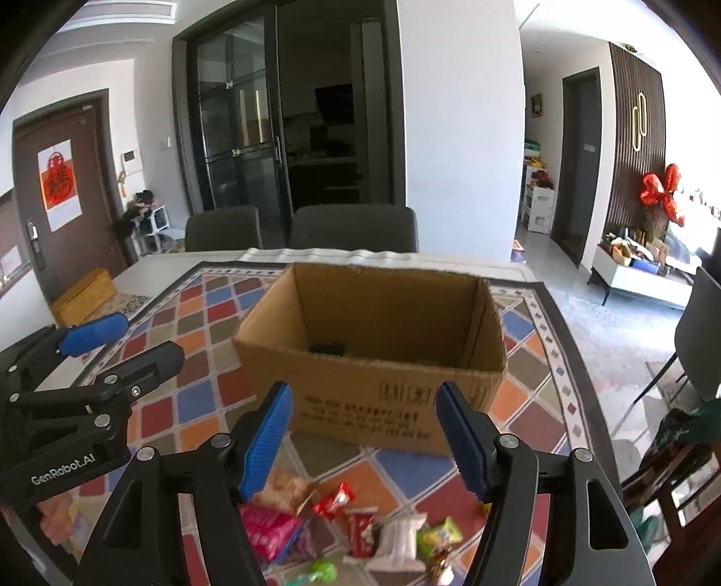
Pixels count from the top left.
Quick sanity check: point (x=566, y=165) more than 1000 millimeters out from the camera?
Yes
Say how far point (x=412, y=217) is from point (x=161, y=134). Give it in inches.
78.4 inches
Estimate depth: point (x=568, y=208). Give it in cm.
242.3 centimeters
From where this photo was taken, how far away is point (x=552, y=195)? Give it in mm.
2565 millimeters
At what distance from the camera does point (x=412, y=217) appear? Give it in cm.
70.0 centimeters
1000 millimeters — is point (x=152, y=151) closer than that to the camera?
No
